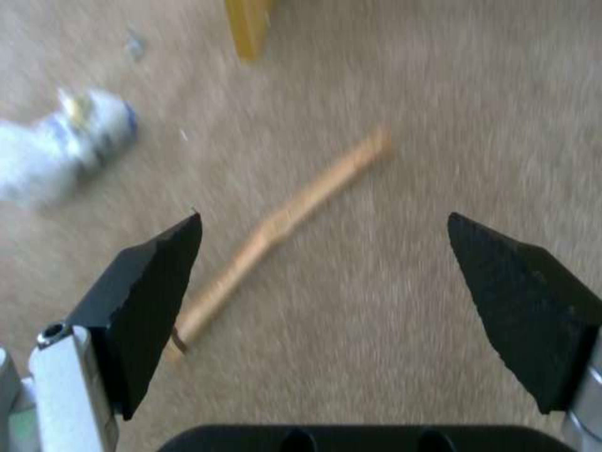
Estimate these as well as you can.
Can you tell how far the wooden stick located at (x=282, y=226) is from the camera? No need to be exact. 281 mm
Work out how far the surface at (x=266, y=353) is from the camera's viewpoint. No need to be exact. 245 mm
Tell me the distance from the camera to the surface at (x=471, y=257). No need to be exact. 107 mm
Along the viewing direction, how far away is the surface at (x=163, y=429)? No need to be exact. 233 mm
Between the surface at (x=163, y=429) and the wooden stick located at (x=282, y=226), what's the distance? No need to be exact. 155 mm
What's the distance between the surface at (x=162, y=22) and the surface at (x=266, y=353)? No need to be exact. 375 mm
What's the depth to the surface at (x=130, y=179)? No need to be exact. 324 mm
